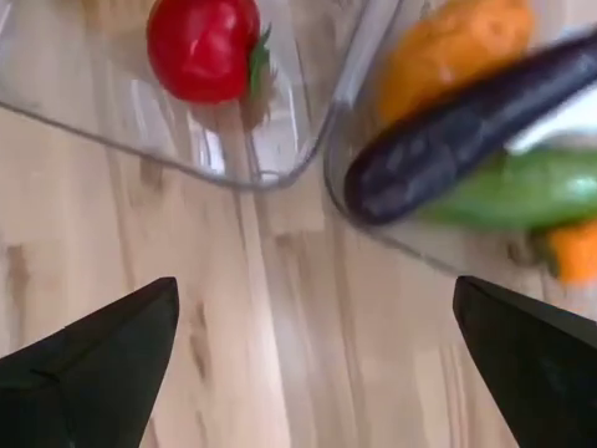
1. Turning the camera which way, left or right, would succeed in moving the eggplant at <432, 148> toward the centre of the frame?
right
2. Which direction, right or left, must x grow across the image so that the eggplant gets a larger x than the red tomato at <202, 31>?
right
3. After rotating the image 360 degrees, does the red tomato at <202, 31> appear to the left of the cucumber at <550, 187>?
yes
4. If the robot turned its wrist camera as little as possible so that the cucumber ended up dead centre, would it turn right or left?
right
